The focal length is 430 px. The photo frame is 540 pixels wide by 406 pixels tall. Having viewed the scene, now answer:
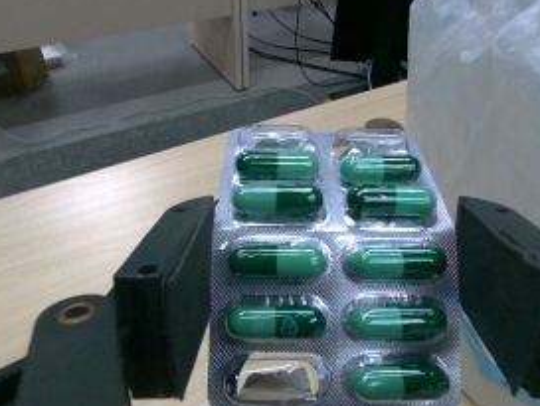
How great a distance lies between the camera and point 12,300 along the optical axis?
1.125 ft

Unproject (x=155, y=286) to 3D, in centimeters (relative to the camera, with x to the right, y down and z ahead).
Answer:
(-1.8, 1.3, 6.9)

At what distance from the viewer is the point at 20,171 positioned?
1.46m

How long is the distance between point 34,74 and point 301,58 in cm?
115.3

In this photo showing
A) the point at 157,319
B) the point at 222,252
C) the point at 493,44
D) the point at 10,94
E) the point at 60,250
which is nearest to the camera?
the point at 157,319

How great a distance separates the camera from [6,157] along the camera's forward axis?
1.52 m

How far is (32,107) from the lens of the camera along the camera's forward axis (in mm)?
1744

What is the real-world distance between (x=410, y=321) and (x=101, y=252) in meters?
0.34

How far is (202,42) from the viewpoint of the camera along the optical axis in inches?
79.41

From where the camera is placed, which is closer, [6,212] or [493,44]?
[493,44]

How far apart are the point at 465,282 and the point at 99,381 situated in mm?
73

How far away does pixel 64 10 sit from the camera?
1.38m

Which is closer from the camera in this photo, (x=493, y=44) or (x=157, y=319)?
(x=157, y=319)

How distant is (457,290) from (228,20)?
70.15 inches

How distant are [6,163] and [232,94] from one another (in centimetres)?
86.6

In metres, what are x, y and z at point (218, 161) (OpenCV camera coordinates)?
(-0.055, -0.045, 0.469)

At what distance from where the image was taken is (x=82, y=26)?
1.43 m

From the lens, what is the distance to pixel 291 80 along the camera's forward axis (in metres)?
1.92

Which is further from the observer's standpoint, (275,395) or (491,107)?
(491,107)

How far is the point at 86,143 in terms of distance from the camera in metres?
1.58

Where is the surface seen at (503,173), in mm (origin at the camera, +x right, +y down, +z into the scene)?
(94, -12, 166)

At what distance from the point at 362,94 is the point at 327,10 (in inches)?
55.89

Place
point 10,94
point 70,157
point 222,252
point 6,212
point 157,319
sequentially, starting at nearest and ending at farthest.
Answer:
point 157,319
point 222,252
point 6,212
point 70,157
point 10,94
